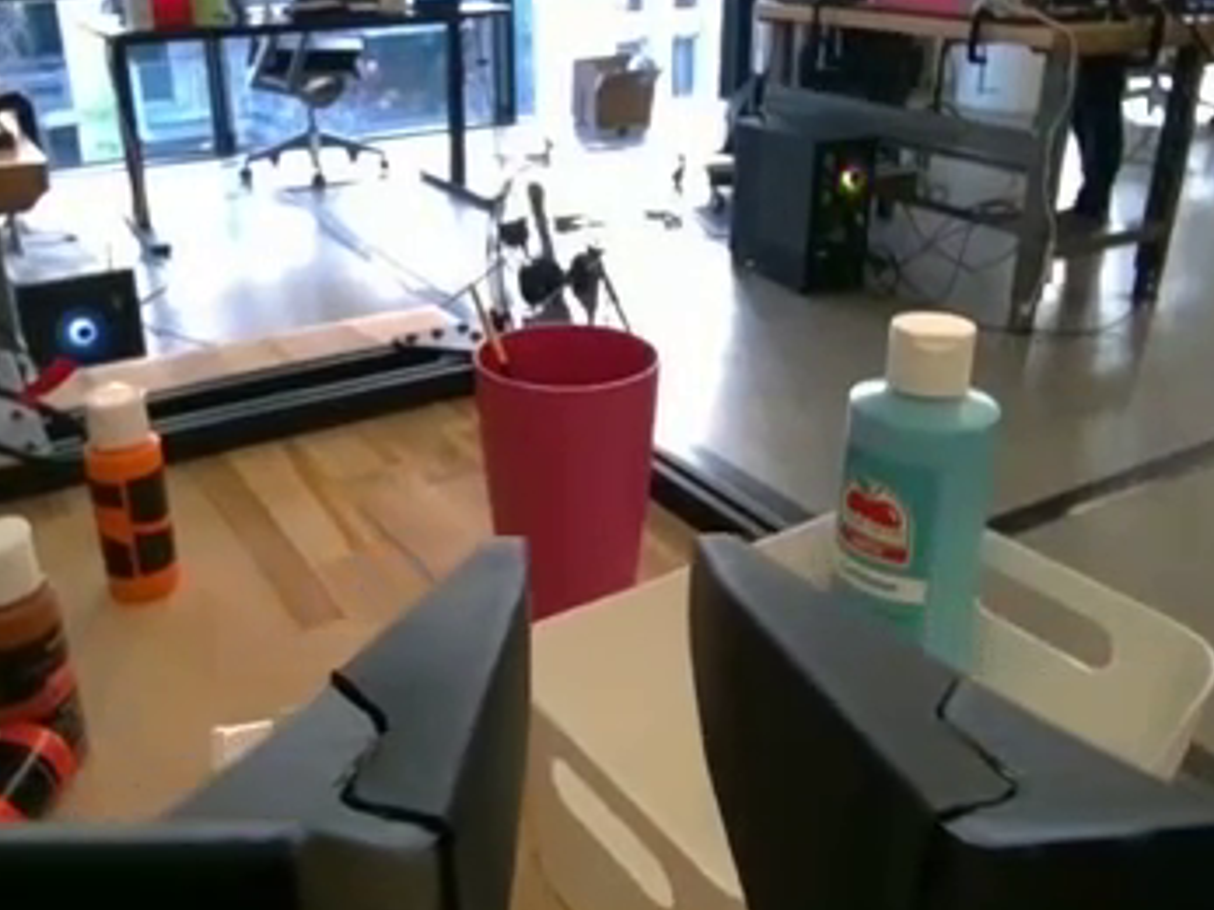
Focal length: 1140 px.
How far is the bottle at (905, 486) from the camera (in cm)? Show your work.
Actual size ≈ 4.8 cm
Edges: (844, 480), (990, 495)
Size in the image = √((990 - 844)² + (495 - 480)²) = 147 px
Depth = focal length · actual size / size in the image = 1140 · 4.8 / 147 = 37.2 cm
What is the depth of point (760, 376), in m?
2.985
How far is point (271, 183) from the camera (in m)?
4.811
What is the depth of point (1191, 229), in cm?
406.9
